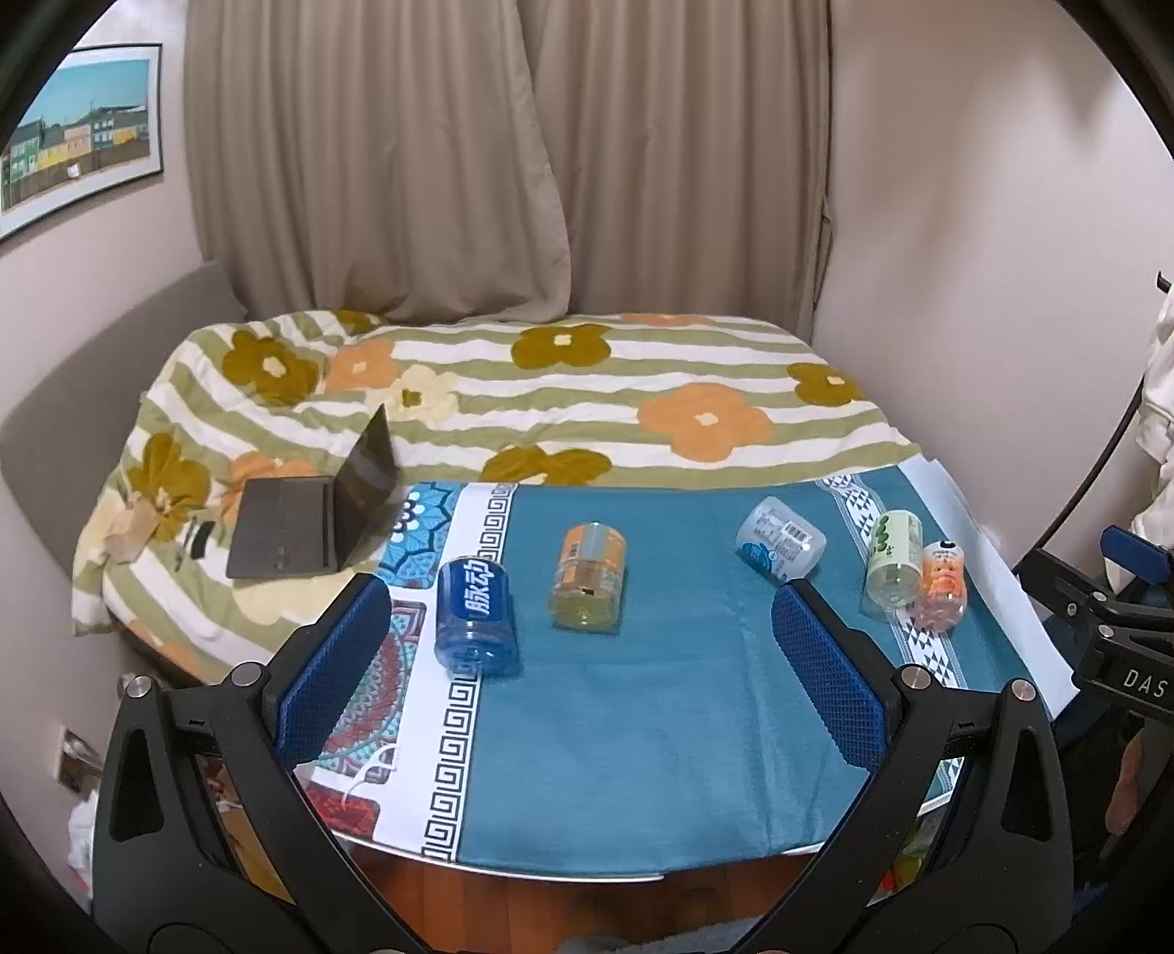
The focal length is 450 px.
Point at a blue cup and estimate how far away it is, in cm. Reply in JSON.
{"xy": [476, 614], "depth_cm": 32.8}
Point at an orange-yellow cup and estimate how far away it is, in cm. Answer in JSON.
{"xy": [589, 577], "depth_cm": 36.1}
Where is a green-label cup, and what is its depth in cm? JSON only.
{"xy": [892, 564], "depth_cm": 35.0}
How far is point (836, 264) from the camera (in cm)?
127.0
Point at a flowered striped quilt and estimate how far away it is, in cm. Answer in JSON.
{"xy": [513, 395], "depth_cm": 105.3}
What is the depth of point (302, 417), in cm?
96.7
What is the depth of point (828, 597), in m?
0.391
